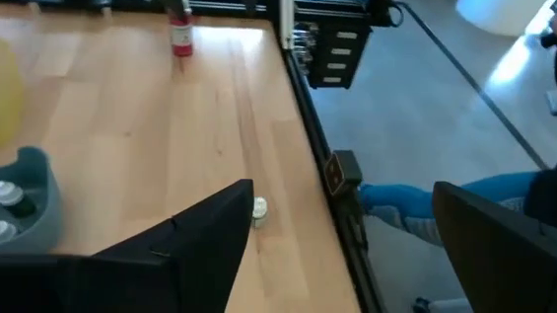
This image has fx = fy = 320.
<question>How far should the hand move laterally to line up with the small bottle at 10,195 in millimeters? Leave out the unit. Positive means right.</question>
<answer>-294</answer>
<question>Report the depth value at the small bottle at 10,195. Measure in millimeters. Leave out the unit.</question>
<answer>296</answer>
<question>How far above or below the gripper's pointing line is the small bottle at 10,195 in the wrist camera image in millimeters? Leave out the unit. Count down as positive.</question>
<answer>96</answer>
